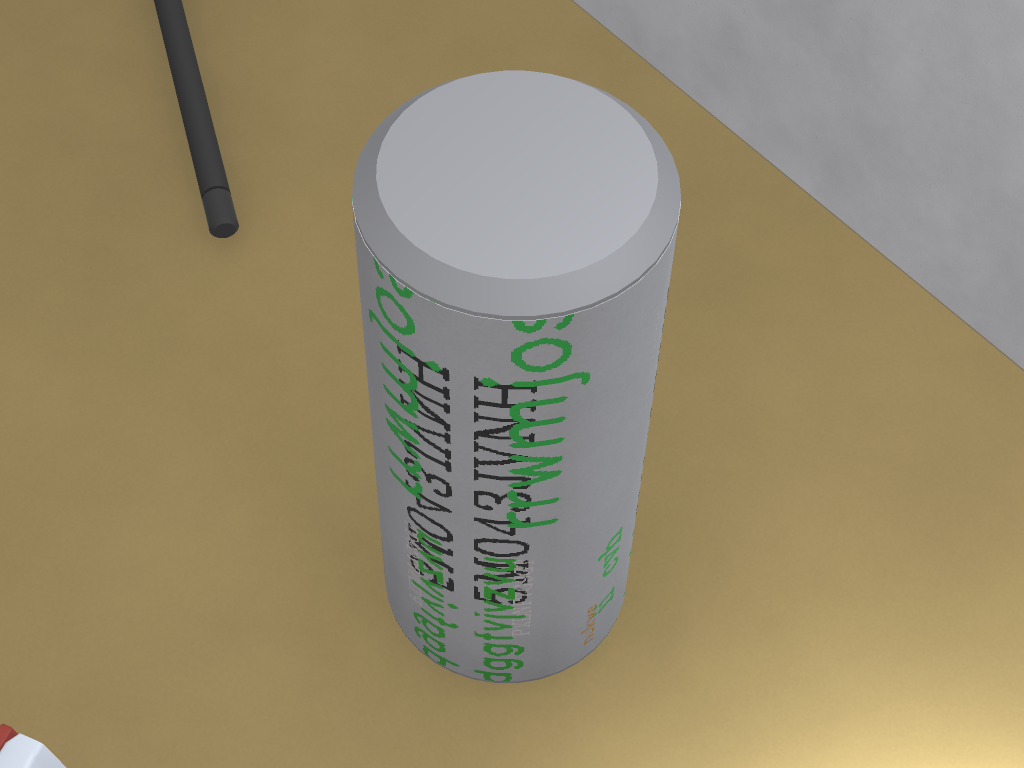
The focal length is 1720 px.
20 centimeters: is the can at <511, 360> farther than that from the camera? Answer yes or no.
yes
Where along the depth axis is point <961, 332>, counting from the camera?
I'd say 42.7 centimeters.
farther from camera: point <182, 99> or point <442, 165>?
I'd go with point <182, 99>.
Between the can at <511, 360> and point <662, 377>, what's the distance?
I'd say 15.0 centimeters.
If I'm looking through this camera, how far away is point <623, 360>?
Point <623, 360> sits about 28.3 centimeters away.
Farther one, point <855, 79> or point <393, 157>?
Point <855, 79> is the more distant one.
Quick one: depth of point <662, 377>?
41.7 centimeters from the camera.
